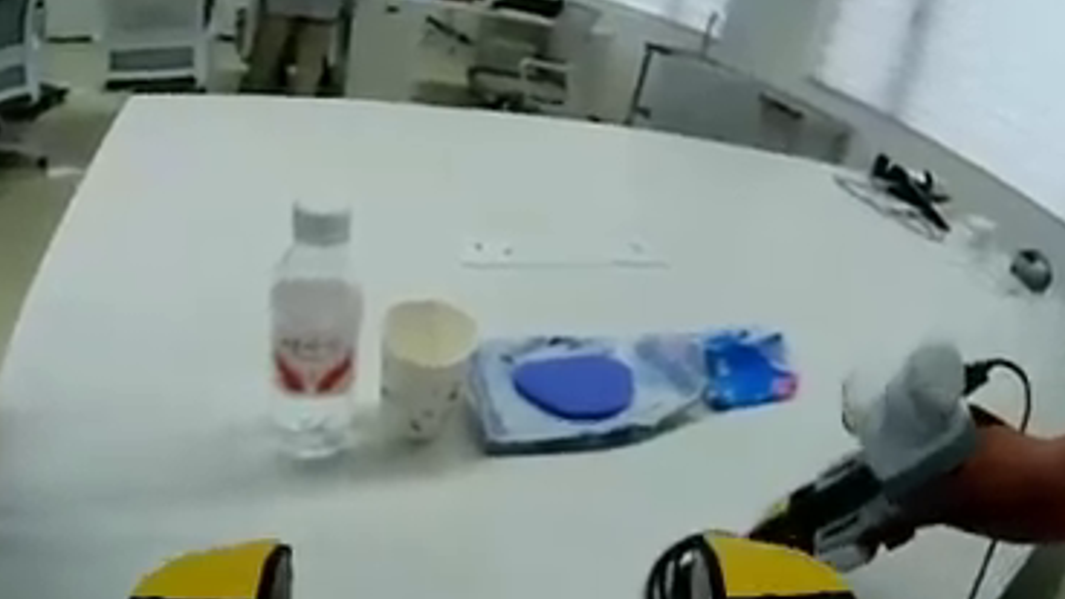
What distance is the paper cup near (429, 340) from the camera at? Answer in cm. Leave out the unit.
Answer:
41.1
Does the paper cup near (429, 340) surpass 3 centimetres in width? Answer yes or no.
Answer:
yes
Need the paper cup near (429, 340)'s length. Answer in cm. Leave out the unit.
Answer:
9.6
